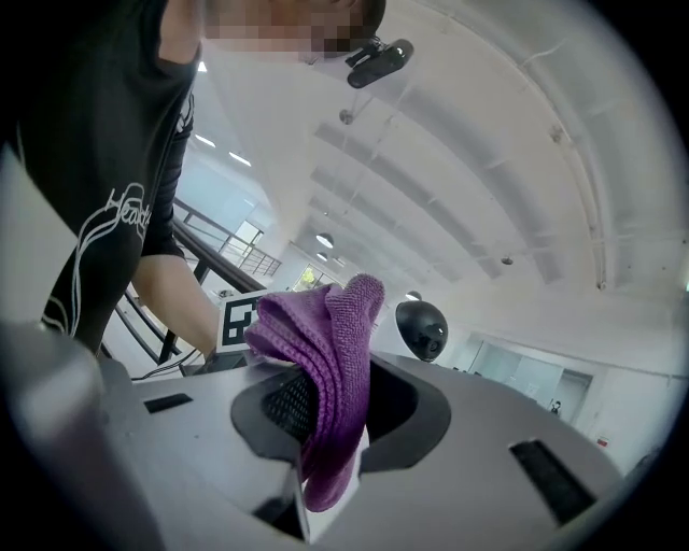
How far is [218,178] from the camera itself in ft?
14.48

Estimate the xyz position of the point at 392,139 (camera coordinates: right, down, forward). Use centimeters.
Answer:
(81.4, -221.8, 225.6)

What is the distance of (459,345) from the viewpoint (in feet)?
12.63

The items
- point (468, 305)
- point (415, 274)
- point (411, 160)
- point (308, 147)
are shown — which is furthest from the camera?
point (415, 274)

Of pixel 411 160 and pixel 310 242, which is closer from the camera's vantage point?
pixel 411 160

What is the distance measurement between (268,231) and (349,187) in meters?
3.33

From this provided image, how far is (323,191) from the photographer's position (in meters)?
4.70

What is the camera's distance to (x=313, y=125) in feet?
8.57

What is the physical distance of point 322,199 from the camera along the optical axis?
16.964ft

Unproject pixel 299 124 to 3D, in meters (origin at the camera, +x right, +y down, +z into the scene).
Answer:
(-0.862, -2.791, 2.423)

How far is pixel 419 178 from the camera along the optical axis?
2.70 meters

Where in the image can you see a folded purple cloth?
[328, 366]

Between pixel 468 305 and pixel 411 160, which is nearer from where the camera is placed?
pixel 411 160

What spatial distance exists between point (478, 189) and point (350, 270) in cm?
618.5

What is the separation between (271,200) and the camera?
12.407ft

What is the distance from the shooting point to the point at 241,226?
504.7cm

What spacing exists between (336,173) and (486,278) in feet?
16.82

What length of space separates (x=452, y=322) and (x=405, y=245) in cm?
287.8
